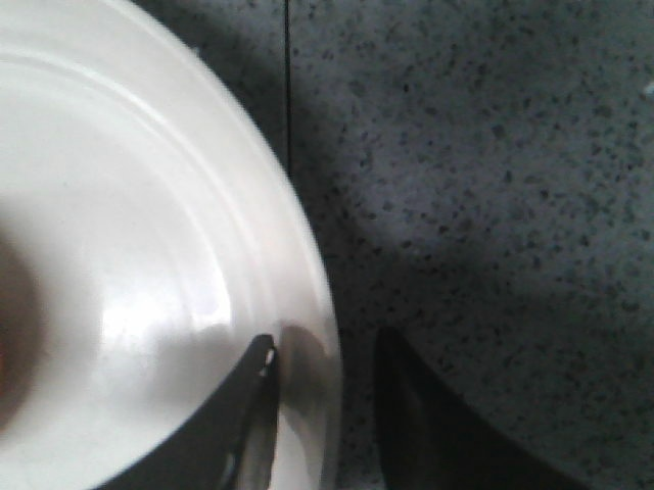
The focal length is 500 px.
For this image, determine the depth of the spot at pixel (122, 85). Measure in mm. ~126 mm
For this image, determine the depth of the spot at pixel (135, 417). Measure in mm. ~136 mm
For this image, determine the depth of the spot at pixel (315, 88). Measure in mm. ~132 mm
